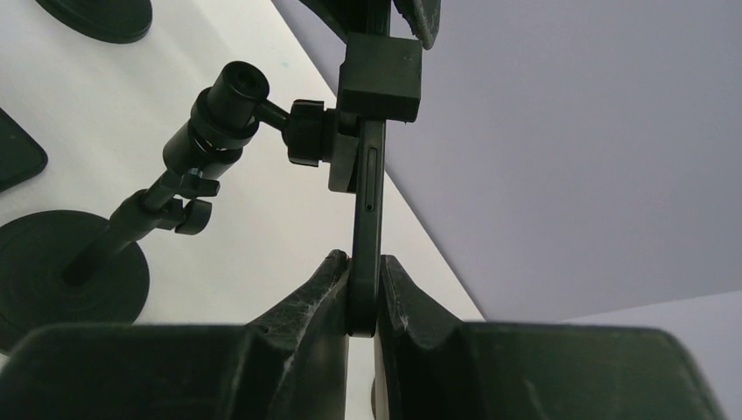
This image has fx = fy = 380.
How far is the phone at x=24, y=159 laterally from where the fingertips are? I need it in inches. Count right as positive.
-10.4

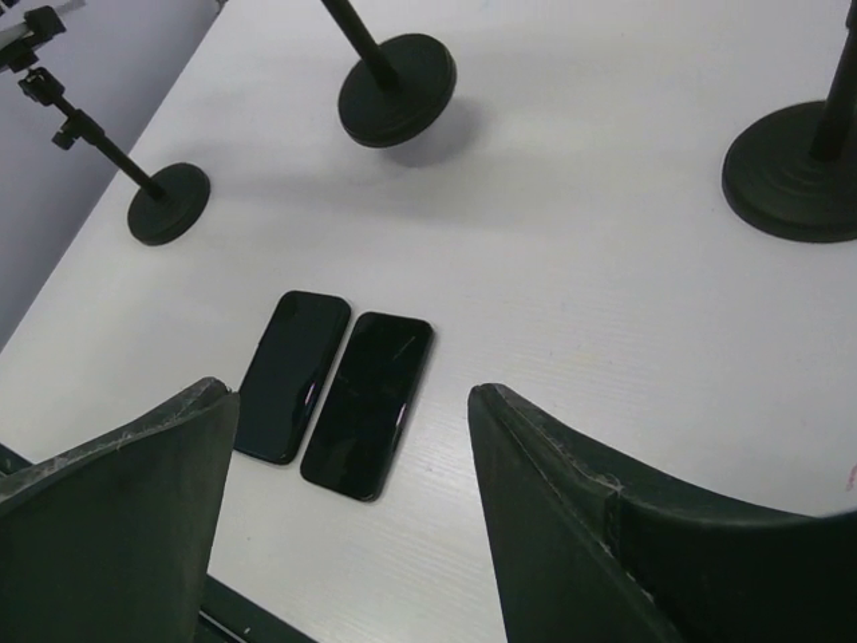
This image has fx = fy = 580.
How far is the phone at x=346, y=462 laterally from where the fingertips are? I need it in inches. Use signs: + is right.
-0.3

